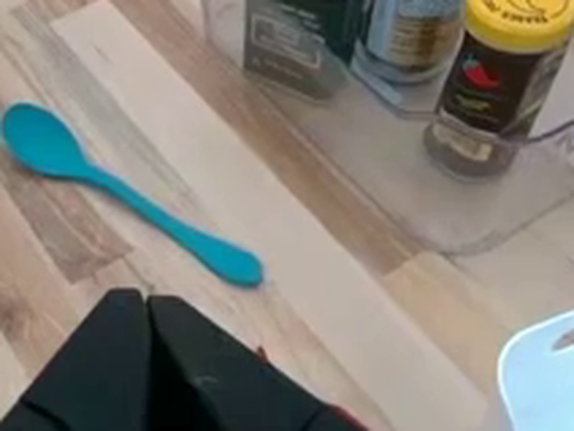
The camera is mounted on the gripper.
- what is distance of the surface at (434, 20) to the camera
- About 50.3 cm from the camera.
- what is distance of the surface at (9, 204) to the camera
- About 48.2 cm from the camera.
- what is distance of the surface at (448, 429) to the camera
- About 43.2 cm from the camera.
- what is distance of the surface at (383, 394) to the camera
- About 43.8 cm from the camera.
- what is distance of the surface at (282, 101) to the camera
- About 53.9 cm from the camera.
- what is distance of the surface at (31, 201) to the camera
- About 48.4 cm from the camera.
